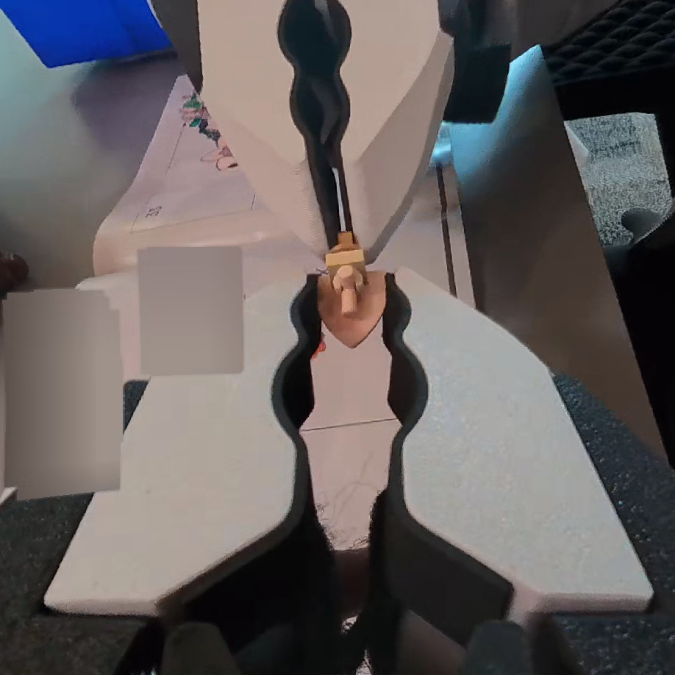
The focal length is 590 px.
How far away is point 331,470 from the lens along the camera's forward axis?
0.190 metres

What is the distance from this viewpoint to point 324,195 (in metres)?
0.127

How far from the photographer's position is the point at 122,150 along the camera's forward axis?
1.188 ft

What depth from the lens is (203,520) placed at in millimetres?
73

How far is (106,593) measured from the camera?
0.217 ft

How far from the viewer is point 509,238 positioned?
22.9 centimetres
